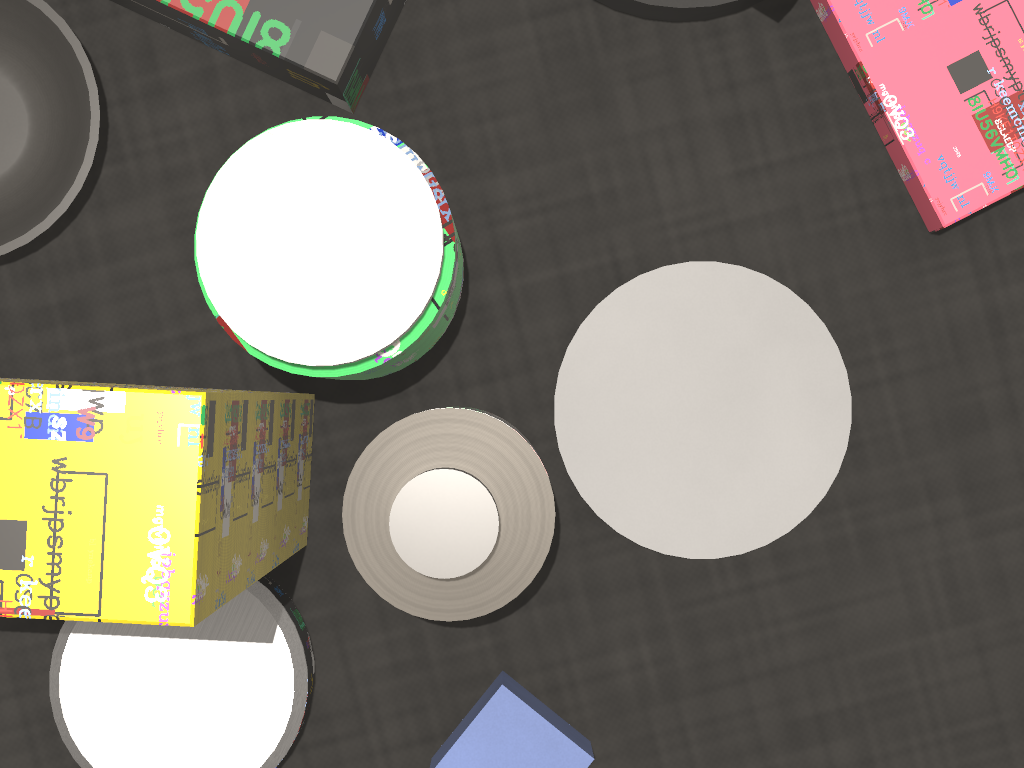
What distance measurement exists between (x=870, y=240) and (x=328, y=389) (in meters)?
0.192

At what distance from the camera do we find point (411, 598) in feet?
2.182

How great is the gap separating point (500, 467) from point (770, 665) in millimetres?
173

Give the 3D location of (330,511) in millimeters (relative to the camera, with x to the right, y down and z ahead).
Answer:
(-62, 44, 784)

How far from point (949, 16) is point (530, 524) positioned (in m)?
0.235

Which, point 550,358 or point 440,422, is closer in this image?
point 440,422

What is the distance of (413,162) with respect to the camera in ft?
2.151

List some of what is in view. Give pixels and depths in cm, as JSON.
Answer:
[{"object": "coaster", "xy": [702, 410], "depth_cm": 78.1}, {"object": "can", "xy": [186, 687], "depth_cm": 74.9}]

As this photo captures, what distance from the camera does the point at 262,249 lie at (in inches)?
25.11

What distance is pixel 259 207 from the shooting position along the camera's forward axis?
638 millimetres

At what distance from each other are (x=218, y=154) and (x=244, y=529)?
22.7 centimetres

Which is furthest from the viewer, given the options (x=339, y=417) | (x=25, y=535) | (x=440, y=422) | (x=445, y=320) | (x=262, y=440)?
(x=339, y=417)

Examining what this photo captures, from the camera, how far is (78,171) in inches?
29.79

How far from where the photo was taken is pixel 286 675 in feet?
2.457

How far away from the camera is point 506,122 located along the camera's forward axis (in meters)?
0.785

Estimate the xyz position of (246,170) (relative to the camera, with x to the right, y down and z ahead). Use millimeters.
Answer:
(-74, -59, 638)

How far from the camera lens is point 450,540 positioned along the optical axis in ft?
2.054
